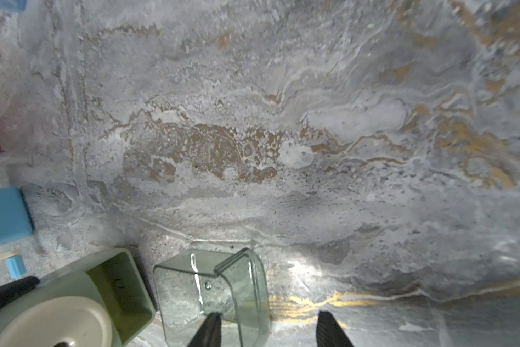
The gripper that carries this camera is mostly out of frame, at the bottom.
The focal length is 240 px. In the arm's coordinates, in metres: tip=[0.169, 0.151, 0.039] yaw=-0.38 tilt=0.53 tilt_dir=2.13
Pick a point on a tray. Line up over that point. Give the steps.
Tray: pixel (198, 288)
Where the gripper would land: (300, 284)
Error right in the image ≈ -0.070 m
Error up in the image ≈ -0.019 m
Image right, in the arm's axes = (cos(yaw), sin(yaw)) = (cos(-0.38), sin(-0.38)) = (0.929, -0.371)
Image up, in the arm's axes = (-sin(yaw), cos(yaw)) = (0.371, 0.929)
Move = error right · image right + error up · image up = -0.070 · (0.929, -0.371) + (-0.019) · (0.371, 0.929) = (-0.072, 0.008) m
Target = tip + move = (0.169, 0.151) + (-0.072, 0.008) = (0.097, 0.159) m
Length of the move = √((-0.072)² + 0.008²) = 0.072 m
Lined up before moving (within 0.02 m)? 0.072 ≥ 0.02, so no
